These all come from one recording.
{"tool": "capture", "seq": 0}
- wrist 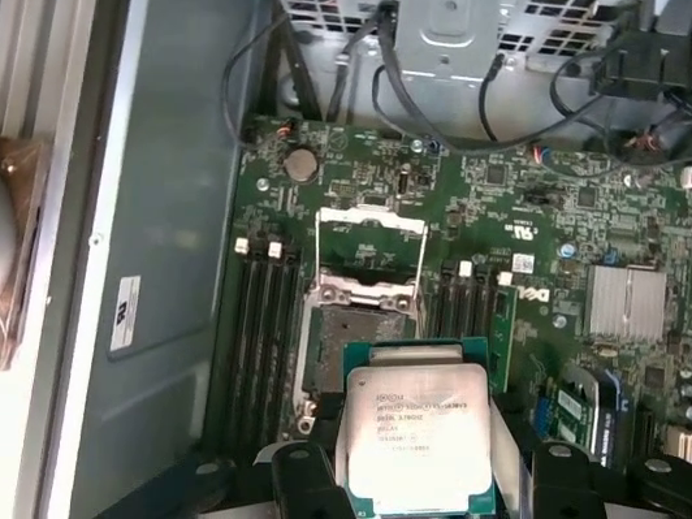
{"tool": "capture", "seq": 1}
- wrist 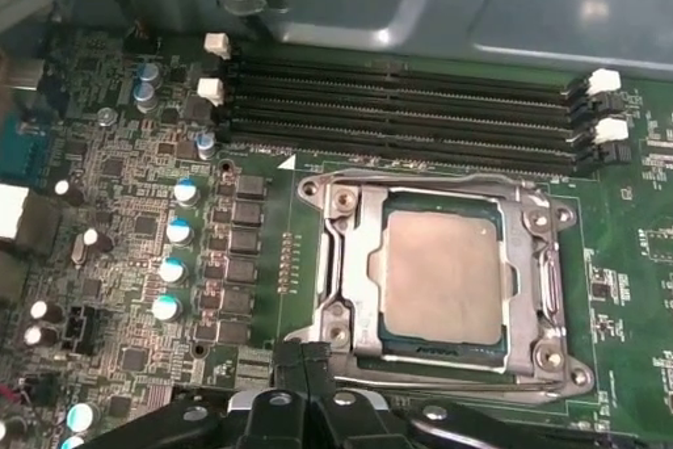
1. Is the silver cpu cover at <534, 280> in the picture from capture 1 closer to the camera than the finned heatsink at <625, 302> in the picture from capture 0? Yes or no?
Yes
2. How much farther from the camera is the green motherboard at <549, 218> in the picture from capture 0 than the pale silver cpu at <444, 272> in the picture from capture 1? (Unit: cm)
14.7 cm
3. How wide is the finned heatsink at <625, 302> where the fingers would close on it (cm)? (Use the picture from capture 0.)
4.6 cm
